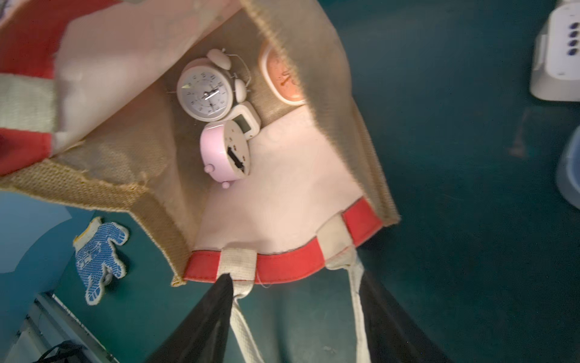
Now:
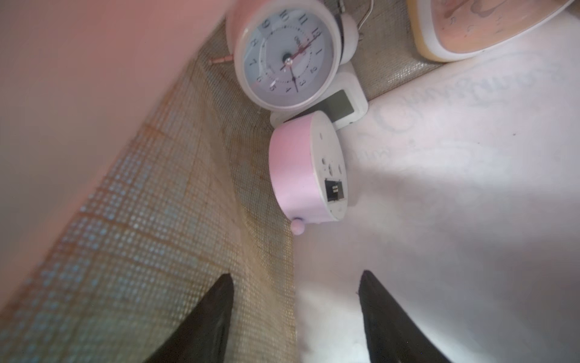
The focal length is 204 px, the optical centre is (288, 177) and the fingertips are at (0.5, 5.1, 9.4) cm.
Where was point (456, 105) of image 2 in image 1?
[299, 127]
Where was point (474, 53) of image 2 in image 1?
[301, 101]
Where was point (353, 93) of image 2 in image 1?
[248, 117]
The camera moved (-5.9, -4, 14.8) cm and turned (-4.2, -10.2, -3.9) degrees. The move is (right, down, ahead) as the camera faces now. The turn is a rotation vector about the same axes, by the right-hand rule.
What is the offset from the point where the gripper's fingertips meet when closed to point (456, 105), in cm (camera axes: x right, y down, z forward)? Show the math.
Match in image 1: (299, 127)
Lens distortion: small
Without the rotation = (299, 127) rotated by (4.2, 10.2, 3.9) degrees = (341, 111)
Disparity in x = 341 − 456 = -115 px
Pixels from centre = 341 − 288 = 53 px
Depth = (focal length × move right − pixels from centre × move ahead) / disparity = (204 × (-5.9) − 53 × 14.8) / (-115) = (-1203.6 − 784.4) / (-115) = -1988 / (-115) = 17.3 cm
Right of the camera ≈ 14.3 cm
Down from the camera ≈ -5.7 cm
Offset = (right, down, depth) − fingertips = (14.3, -5.7, 17.3) − (0.5, 5.1, 9.4) = (13.8, -10.8, 7.9) cm
Between the fingers? no
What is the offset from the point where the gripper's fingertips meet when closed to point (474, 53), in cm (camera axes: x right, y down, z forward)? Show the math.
Match in image 1: (301, 101)
Lens distortion: small
Without the rotation = (301, 101) rotated by (4.2, 10.2, 3.9) degrees = (345, 83)
Disparity in x = 345 − 474 = -129 px
Pixels from centre = 345 − 288 = 57 px
Depth = (focal length × move right − pixels from centre × move ahead) / disparity = (204 × (-5.9) − 57 × 14.8) / (-129) = (-1203.6 − 843.6) / (-129) = -2047.2 / (-129) = 15.9 cm
Right of the camera ≈ 14.6 cm
Down from the camera ≈ -9.1 cm
Offset = (right, down, depth) − fingertips = (14.6, -9.1, 15.9) − (0.5, 5.1, 9.4) = (14.1, -14.2, 6.5) cm
Between the fingers? no
